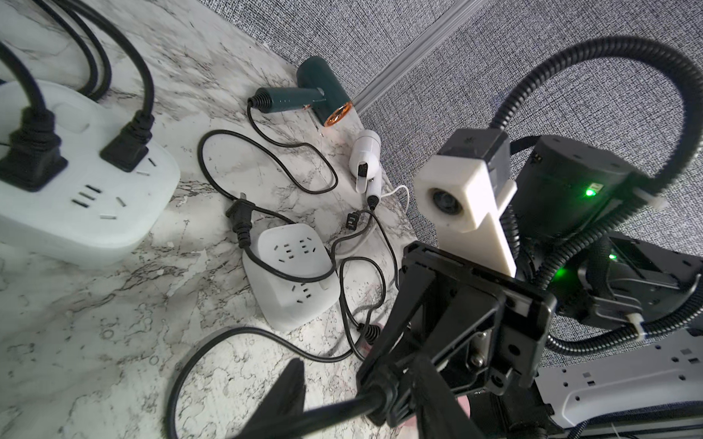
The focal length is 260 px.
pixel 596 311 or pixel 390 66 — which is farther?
pixel 390 66

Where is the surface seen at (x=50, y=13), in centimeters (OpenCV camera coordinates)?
(-23.9, -15.4, 21.2)

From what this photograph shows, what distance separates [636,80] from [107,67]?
87.9 cm

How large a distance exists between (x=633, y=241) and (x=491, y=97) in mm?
566

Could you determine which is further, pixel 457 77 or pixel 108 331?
pixel 457 77

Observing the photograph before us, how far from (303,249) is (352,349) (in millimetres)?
116

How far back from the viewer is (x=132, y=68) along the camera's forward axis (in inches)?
9.92

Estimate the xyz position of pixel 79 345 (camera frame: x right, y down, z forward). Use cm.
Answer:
(-15.3, 6.6, 14.6)

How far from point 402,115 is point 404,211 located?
11.13 inches

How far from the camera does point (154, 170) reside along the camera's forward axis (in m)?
0.20

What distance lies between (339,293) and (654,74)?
0.76 meters

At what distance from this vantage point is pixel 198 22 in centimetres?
36.5

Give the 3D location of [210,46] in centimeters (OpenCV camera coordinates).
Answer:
(-19.5, -22.5, 36.3)

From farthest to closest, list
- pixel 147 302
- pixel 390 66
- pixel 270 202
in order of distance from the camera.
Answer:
pixel 390 66 → pixel 270 202 → pixel 147 302

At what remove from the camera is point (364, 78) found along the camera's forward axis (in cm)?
77.8

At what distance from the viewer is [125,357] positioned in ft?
0.52

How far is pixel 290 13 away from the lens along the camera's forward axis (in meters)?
0.52

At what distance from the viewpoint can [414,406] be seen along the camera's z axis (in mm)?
67

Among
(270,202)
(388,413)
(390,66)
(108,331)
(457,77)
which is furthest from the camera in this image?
(390,66)

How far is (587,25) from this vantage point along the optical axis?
57.4 cm

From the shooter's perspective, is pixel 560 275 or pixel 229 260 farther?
pixel 229 260

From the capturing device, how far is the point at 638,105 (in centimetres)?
53.7

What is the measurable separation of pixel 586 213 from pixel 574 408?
328mm
